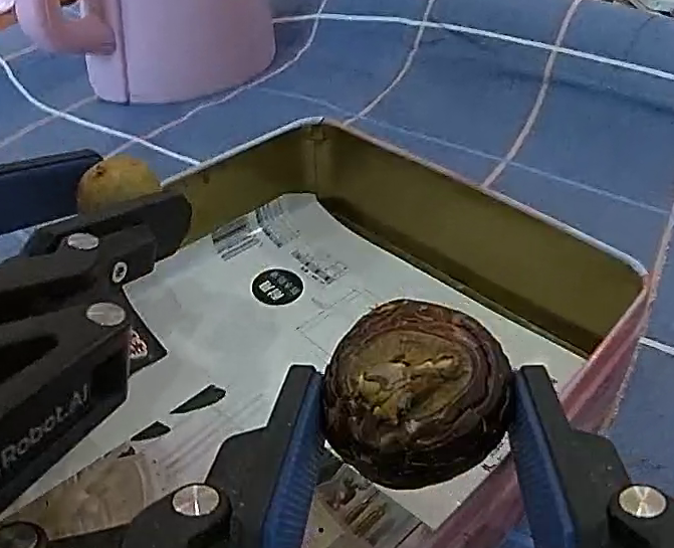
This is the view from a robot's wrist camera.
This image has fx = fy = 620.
For my depth test, please say which of the point at column 228, row 19 and the point at column 384, row 519 is the farther object.
=> the point at column 228, row 19
What's the camera depth reading for the point at column 299, row 335 (mm)? Roughly is fine.
=> 215 mm
how far between the point at column 384, row 519 and the point at column 371, row 32
I need it in mm. Roughly is fine.
=> 324 mm
Let me know the depth of the point at column 118, row 163. I need it in mm. Roughly is fine.
=> 161 mm
the depth at the point at column 577, row 542 (mm)? Roughly is fine.
=> 69 mm
Compute the depth of the point at column 371, row 32 in camera coordinates. I need it in mm. Roughly is fine.
=> 390 mm
